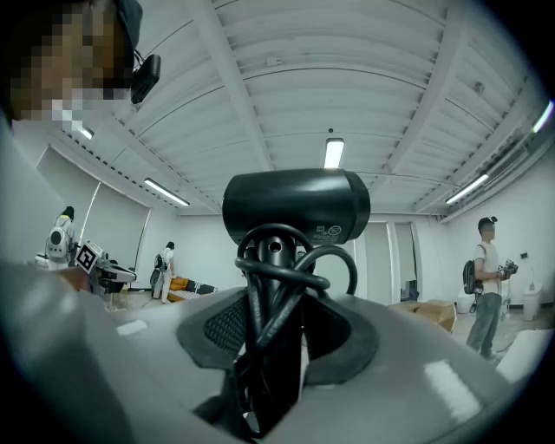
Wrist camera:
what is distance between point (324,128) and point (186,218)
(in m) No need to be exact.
4.75 m.

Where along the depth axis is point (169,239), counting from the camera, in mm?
3711 mm.

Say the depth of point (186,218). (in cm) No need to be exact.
409 cm.

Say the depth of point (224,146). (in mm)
1676 mm.

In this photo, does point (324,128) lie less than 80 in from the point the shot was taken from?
Yes.

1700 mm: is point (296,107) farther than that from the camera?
No.

